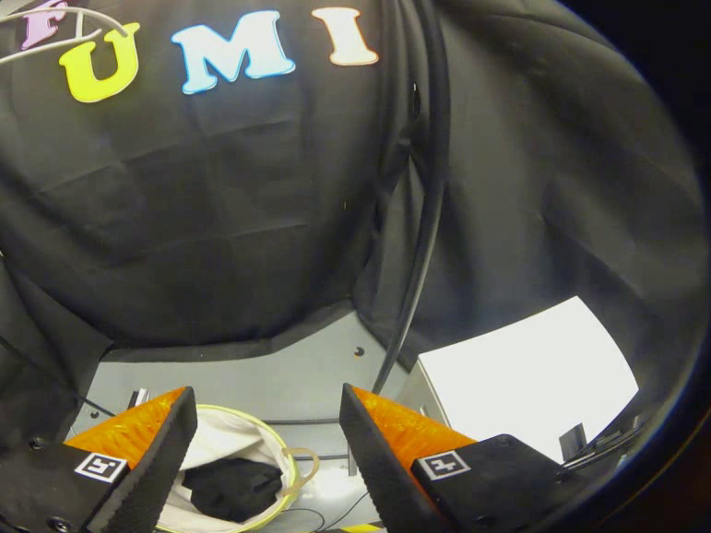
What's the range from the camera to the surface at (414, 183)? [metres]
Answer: 1.027 metres
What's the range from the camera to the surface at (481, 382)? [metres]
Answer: 0.451 metres
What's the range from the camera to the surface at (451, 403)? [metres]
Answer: 0.418 metres
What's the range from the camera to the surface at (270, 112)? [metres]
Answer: 0.775 metres
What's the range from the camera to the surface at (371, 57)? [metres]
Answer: 0.762 metres
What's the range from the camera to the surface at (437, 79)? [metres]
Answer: 0.193 metres
